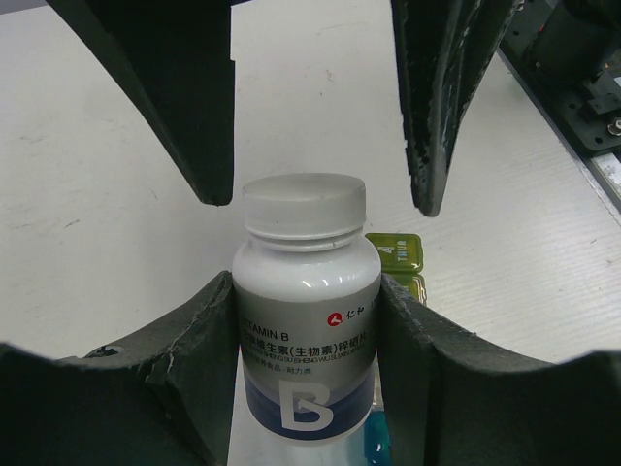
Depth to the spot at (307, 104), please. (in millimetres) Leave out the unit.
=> 349
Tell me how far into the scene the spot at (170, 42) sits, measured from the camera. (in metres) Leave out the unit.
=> 0.114
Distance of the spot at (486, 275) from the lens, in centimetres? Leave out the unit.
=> 27.7
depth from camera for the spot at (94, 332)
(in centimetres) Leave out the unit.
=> 26.6
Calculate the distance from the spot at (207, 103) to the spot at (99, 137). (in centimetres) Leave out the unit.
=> 26.0
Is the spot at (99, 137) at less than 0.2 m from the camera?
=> no
